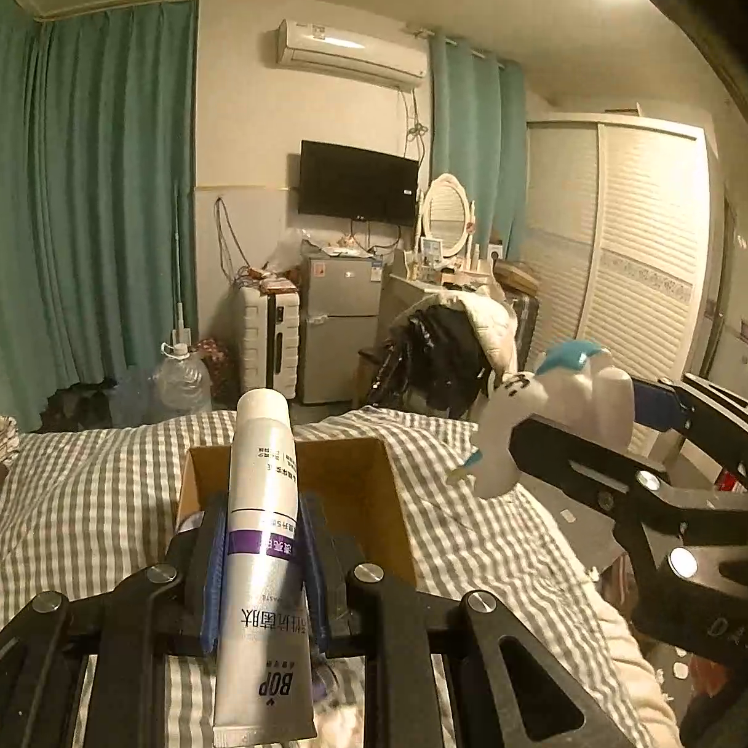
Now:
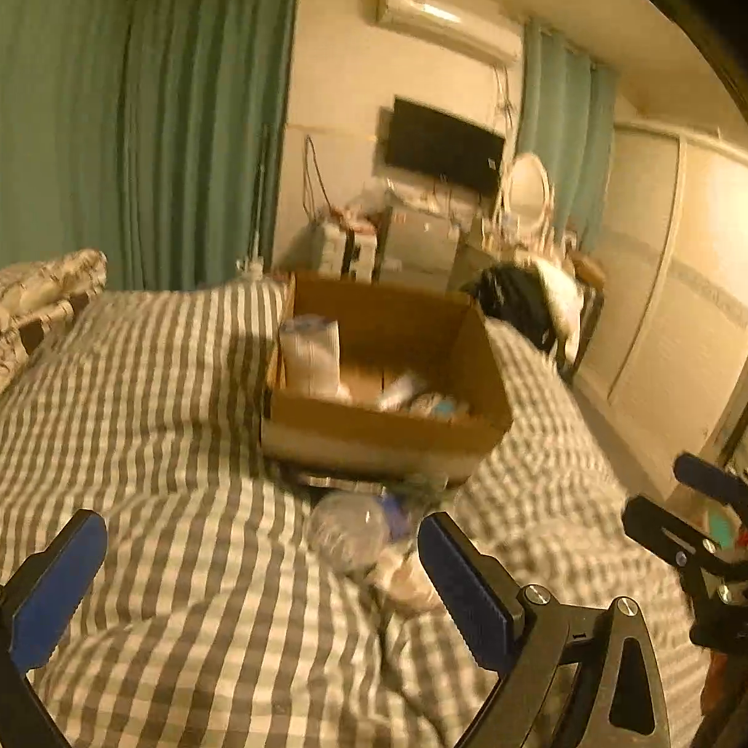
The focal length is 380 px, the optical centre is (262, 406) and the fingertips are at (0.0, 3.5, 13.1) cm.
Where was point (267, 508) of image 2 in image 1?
[196, 698]
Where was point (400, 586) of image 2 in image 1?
out of view
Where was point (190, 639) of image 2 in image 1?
out of view
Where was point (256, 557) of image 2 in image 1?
[191, 746]
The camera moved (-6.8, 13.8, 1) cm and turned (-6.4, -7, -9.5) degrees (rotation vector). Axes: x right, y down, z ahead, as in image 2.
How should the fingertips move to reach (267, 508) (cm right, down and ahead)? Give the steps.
Same point in image 1: (196, 698)
Lens distortion: too large to triangulate
Depth by eye ≈ 28.1 cm
Right of the camera ≈ 0.4 cm
Down from the camera ≈ 7.8 cm
Offset = (right, down, depth) − fingertips = (0.4, 7.8, 28.1) − (0.0, 3.5, 13.1) = (0.4, 4.3, 15.0) cm
Between the fingers? no
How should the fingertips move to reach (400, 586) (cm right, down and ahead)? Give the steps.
Same point in image 1: out of view, so can't triangulate
Depth by eye ≈ 22.8 cm
Right of the camera ≈ 9.6 cm
Down from the camera ≈ 12.4 cm
Offset = (right, down, depth) − fingertips = (9.6, 12.4, 22.8) − (0.0, 3.5, 13.1) = (9.6, 8.9, 9.7) cm
Between the fingers? no
